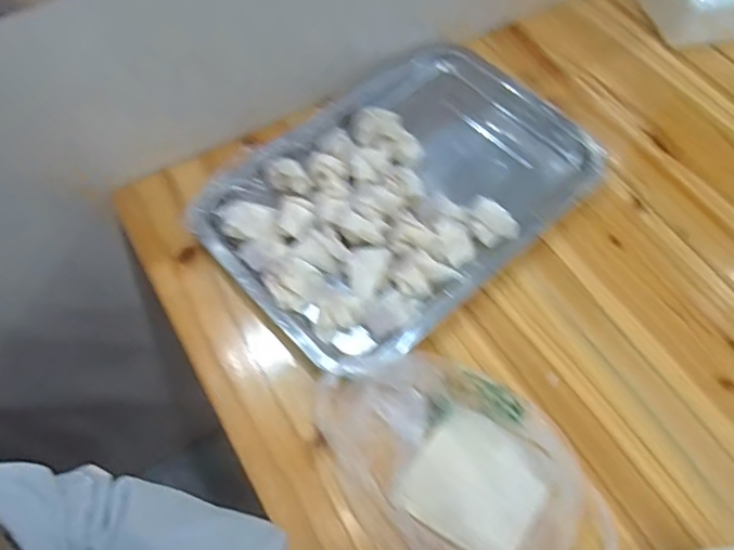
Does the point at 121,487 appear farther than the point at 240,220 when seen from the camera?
No

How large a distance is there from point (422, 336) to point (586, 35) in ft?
1.228

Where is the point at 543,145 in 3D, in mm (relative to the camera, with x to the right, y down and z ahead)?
(148, -108, 515)

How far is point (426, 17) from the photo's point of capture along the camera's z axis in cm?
54.6

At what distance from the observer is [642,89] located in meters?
0.578

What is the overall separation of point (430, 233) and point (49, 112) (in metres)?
0.287

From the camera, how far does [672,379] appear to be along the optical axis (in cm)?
44.0

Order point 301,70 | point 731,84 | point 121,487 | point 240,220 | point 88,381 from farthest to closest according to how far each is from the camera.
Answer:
point 88,381 → point 731,84 → point 301,70 → point 240,220 → point 121,487

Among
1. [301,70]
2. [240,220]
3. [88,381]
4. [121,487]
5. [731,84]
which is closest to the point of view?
[121,487]

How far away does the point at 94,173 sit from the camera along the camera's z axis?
0.487 metres

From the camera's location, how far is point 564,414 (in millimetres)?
426

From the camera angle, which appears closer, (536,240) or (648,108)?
(536,240)

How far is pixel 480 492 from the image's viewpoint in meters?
0.395

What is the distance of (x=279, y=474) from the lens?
1.314 feet

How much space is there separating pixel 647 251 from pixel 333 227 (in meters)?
0.251

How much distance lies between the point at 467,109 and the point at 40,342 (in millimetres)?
474

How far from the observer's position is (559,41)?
1.963ft

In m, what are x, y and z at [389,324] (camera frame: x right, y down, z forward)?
(0.016, 0.035, 0.430)

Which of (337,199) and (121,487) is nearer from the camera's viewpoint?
(121,487)

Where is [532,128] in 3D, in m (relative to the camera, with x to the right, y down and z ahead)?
(0.141, -0.125, 0.523)

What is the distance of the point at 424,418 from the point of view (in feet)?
1.342

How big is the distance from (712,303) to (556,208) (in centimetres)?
13.7

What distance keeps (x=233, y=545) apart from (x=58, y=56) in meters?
0.322
